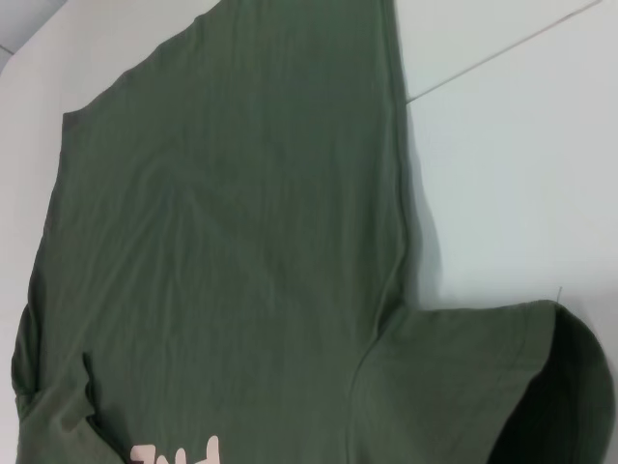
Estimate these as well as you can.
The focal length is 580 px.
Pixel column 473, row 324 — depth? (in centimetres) Roughly 31.8 centimetres
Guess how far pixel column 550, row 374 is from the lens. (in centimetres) Roughly 28.3 centimetres
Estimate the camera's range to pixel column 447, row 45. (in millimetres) Roughly 419 millimetres
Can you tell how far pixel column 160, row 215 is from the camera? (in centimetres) Roughly 58.8 centimetres
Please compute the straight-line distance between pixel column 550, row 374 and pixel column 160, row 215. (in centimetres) Roughly 41.4 centimetres
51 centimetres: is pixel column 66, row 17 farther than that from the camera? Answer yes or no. Yes
